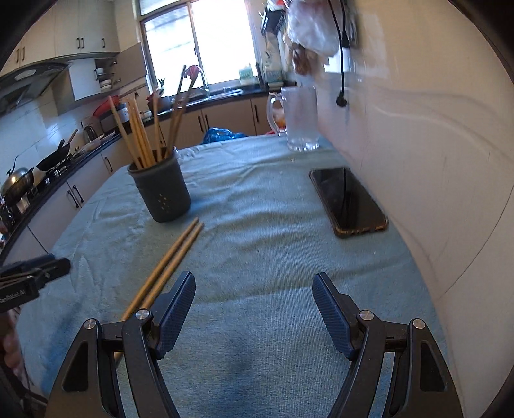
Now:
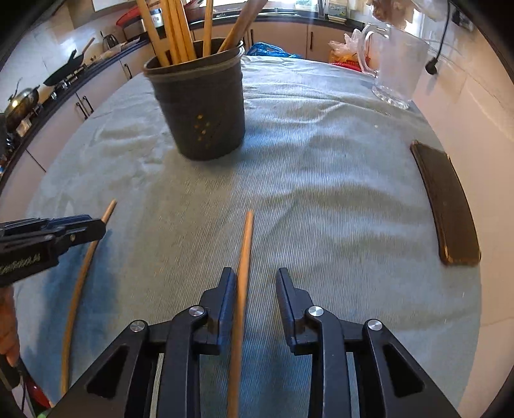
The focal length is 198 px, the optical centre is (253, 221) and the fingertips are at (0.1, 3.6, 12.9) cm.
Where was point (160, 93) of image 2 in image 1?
[138, 183]
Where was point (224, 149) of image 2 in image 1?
[178, 213]
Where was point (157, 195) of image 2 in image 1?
[142, 244]
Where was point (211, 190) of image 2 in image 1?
[172, 236]
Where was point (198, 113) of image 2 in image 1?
[159, 193]
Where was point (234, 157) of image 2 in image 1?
[185, 216]
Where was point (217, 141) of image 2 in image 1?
[173, 208]
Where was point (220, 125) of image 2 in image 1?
[172, 199]
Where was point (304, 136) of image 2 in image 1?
[226, 196]
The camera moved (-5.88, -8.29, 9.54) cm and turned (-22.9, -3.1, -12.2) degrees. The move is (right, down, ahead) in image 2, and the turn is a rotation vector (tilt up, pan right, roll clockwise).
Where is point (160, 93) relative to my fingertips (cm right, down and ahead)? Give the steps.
Match in image 1: (138, 183)
Lens distortion: too large to triangulate
Estimated depth ≈ 11.4 cm
Right of the camera ≈ -7.0 cm
Down from the camera ≈ -9.7 cm
From the fingertips = (right, down, depth) − fingertips = (-7.0, -9.7, 11.4) − (0.1, 3.6, 12.9) = (-7.1, -13.3, -1.5) cm
If I closed now, would that point be between the fingertips? no
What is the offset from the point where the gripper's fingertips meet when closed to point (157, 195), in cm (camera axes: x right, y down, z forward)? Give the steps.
Match in image 1: (142, 244)
Lens distortion: large, but it mostly cancels out here
With the camera's turn undone = (142, 244) rotated by (22.9, 3.1, 12.2) degrees = (156, 140)
Shift in y = 140 − 195 = -55 px
Pixels from centre = 140 − 221 = -81 px
Depth = (focal length × move down − pixels from centre × move ahead) ÷ shift = (198 × (-8.29) − (-81) × 9.54) ÷ (-55) = (-1641.42 − (-772.74)) ÷ (-55) = -868.68 ÷ (-55) = 15.8 cm
Right of the camera ≈ -8.4 cm
Down from the camera ≈ -2.3 cm
From the fingertips = (right, down, depth) − fingertips = (-8.4, -2.3, 15.8) − (0.1, 3.6, 12.9) = (-8.5, -5.9, 2.9) cm
If I closed now, would that point be between the fingertips? no
